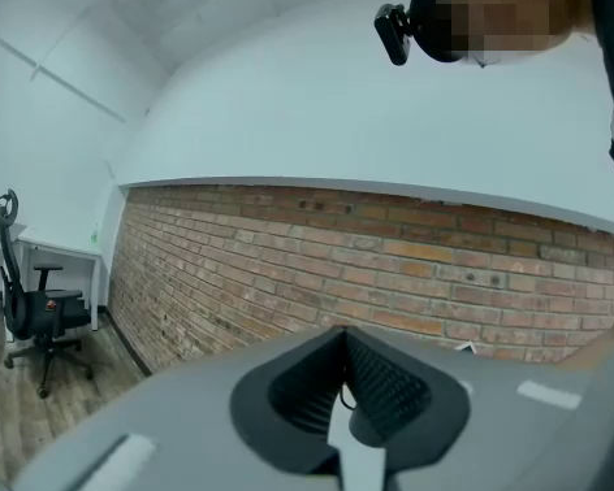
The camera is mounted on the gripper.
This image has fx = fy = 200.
What distance separates pixel column 458, row 260 from the camera? (Unit: metres) Leave out the unit.
0.498

Is it more than 0.5 metres from the camera to pixel column 241, row 295? Reply YES or NO.
YES

i need the depth for pixel column 186, row 218
(Unit: metres) Leave out the unit.
1.131

I want to know how far pixel column 333, row 222 is from the camera. (Unit: metres) Leave out the unit.
0.707

Need depth of pixel column 332, row 257 from the camera. (Unit: metres) Leave out the unit.
0.689

Distance from camera to pixel column 354, row 237: does it exceed 0.33 metres? Reply YES or NO.
YES

Range to pixel column 431, row 111? (Unit: metres) Leave out the unit.
0.460

What's the straight distance from pixel column 241, row 295 over to pixel column 333, row 222? (Unit: metres) Leave out the unit.
0.502

